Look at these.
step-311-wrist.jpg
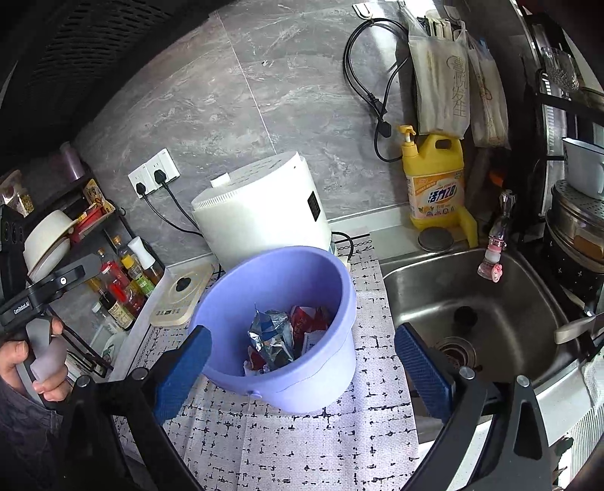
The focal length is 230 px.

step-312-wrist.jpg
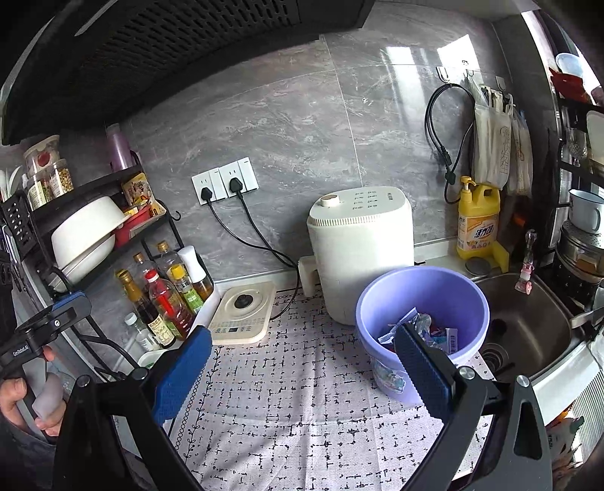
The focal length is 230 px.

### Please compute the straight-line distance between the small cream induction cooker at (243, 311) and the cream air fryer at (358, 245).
0.366 metres

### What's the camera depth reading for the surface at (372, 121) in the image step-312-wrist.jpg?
0.469 metres

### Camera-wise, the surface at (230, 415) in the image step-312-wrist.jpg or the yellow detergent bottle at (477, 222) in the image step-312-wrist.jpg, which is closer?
the surface at (230, 415) in the image step-312-wrist.jpg

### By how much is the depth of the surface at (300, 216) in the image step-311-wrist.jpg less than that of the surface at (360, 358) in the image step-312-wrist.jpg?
0.069 metres

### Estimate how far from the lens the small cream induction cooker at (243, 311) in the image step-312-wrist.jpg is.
0.594 metres

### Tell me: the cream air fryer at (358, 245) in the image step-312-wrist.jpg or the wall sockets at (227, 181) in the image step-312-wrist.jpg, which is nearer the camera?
the cream air fryer

